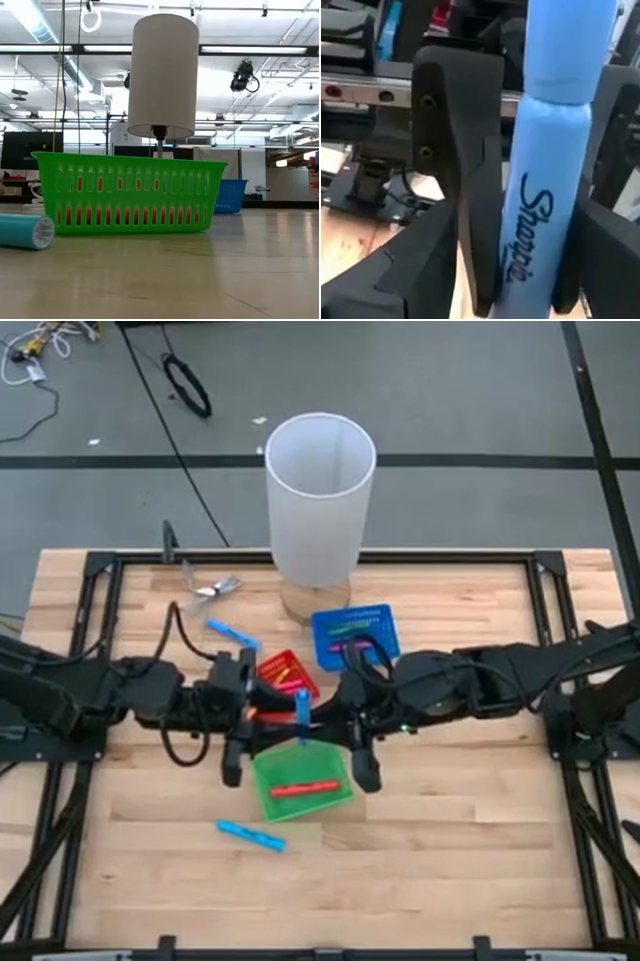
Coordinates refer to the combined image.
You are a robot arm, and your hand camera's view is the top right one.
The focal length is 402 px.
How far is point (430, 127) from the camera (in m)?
0.15
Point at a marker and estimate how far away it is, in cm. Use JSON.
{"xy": [543, 171], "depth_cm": 8.7}
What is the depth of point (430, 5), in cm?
50.7
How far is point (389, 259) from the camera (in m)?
0.07
